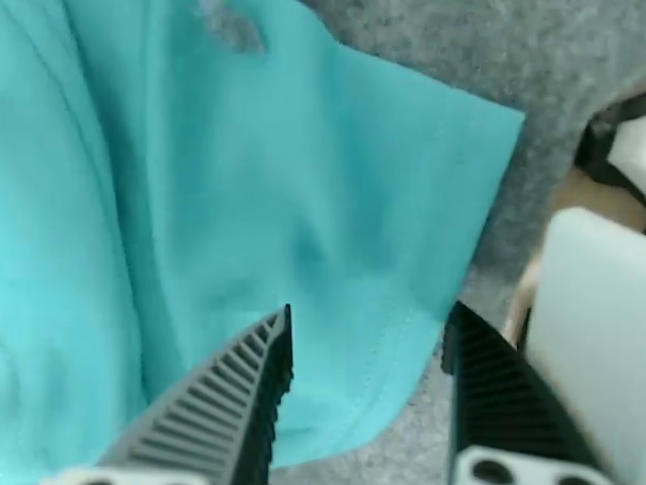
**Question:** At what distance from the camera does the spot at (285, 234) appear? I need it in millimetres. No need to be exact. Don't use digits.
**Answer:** one hundred twenty-four millimetres

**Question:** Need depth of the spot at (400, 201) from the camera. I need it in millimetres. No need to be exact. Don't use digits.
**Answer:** one hundred nineteen millimetres

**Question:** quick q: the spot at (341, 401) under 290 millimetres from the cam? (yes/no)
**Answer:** yes

